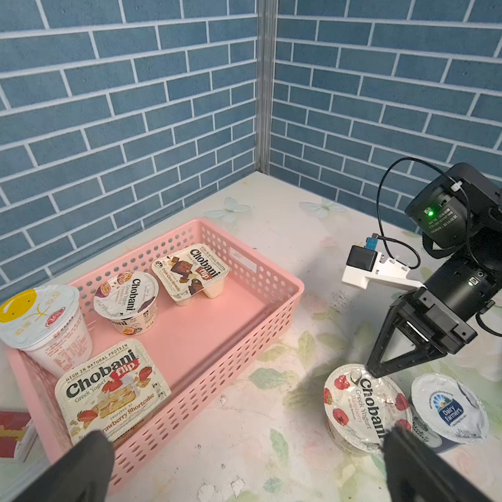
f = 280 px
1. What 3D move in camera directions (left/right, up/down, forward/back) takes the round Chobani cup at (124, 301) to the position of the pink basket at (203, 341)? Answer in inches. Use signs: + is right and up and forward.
[4.5, -2.3, 0.5]
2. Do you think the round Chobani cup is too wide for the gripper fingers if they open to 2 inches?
yes
